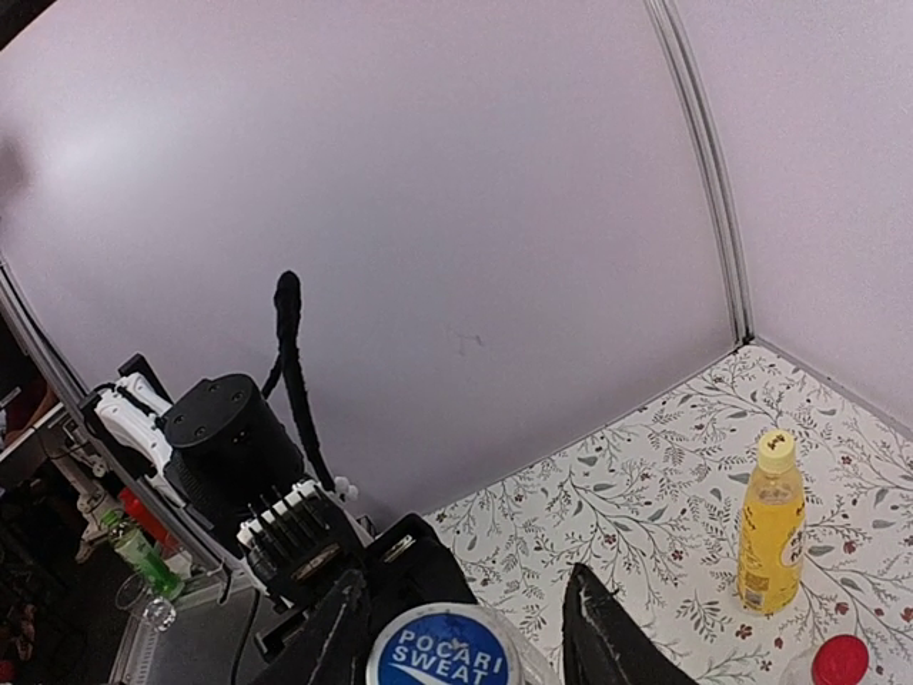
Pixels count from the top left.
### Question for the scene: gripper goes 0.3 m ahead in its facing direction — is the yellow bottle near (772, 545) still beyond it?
no

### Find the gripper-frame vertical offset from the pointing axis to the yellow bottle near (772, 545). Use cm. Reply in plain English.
In the gripper's frame, the vertical correction needed to align with the yellow bottle near (772, 545) is 20.0 cm down.

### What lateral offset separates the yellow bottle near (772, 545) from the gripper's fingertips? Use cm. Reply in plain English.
For the fingers to line up with the yellow bottle near (772, 545), the hand should shift 25.7 cm to the right.

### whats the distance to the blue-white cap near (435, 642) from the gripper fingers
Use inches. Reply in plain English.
Straight-line range from the fingertips to the blue-white cap near (435, 642): 0.7 in.

